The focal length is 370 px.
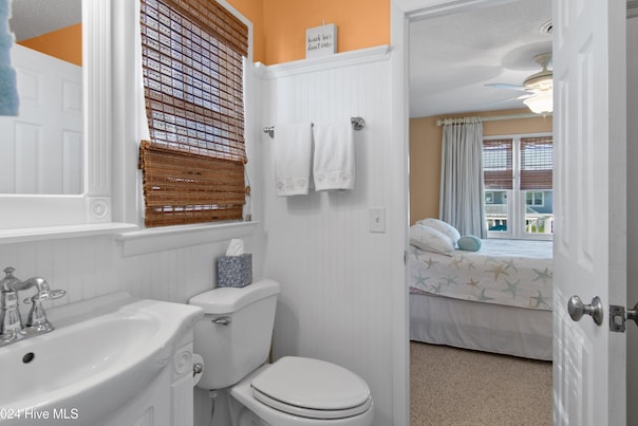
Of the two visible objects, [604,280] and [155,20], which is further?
[155,20]

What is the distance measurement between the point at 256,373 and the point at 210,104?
1169 millimetres

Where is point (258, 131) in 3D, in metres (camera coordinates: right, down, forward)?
(-0.32, -0.44, 1.96)

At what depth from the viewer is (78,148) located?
111cm

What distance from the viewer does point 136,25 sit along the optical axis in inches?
50.1

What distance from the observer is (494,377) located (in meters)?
2.46

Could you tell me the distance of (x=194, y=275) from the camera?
1.52 metres

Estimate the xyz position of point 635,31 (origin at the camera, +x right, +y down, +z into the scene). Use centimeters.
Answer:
(101, -58, 117)

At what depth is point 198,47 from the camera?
5.03 ft

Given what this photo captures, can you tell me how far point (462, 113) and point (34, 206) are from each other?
5257 millimetres

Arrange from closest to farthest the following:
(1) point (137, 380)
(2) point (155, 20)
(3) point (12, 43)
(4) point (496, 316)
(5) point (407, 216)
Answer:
1. (1) point (137, 380)
2. (3) point (12, 43)
3. (2) point (155, 20)
4. (5) point (407, 216)
5. (4) point (496, 316)

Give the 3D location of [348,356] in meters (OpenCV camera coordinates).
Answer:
(0.14, 0.71, 1.82)

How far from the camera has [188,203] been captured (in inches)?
57.9

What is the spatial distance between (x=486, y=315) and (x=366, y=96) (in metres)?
2.01

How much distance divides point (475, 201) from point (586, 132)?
14.5ft

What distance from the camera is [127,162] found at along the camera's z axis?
1.25 meters

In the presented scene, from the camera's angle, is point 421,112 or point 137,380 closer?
point 137,380

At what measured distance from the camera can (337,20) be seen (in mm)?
1830

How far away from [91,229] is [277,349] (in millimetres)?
1271

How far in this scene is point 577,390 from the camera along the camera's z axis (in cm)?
107

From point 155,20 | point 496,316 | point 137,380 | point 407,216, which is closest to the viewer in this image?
point 137,380

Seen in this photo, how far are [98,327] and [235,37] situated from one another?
1.39 m

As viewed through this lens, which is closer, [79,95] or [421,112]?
[79,95]
